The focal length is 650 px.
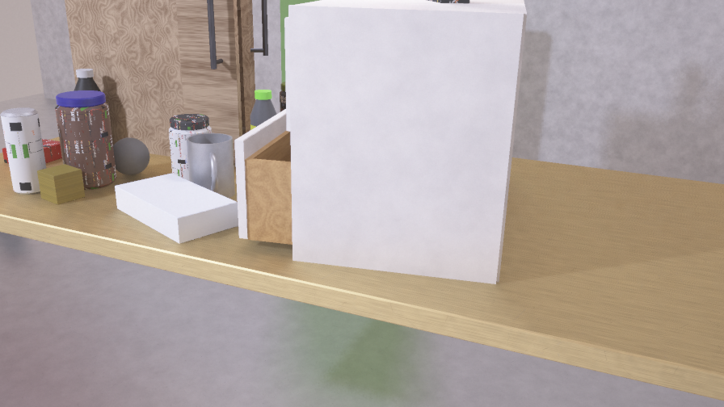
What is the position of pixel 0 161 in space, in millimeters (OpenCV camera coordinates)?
(-680, -78, 1227)

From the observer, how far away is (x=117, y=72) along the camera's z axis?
1268mm

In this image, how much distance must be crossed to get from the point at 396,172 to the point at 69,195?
1.854ft

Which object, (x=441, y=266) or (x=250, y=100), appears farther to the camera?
(x=250, y=100)

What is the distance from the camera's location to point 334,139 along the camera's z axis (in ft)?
2.56

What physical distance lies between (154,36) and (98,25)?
132mm

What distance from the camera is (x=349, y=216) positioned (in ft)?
2.65

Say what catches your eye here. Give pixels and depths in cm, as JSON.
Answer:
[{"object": "jar", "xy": [86, 136], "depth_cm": 105.6}, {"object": "cube", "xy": [61, 184], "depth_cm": 101.6}, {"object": "ball", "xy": [131, 156], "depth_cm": 113.1}, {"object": "mug", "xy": [212, 162], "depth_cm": 100.0}]

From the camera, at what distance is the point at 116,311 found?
241.1 cm

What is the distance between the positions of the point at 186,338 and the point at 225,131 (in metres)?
1.24

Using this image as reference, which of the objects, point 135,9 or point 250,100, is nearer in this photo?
point 135,9

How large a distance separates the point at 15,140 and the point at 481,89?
2.433 ft

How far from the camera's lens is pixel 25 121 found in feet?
3.35

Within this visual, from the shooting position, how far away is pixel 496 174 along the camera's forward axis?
751mm

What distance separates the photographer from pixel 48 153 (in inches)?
48.28

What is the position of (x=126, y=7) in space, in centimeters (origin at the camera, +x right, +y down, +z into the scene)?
(-43.8, -36.4, 121.4)

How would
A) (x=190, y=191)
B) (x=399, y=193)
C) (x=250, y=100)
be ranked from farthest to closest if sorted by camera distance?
(x=250, y=100), (x=190, y=191), (x=399, y=193)

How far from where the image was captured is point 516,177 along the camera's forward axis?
120.6 cm
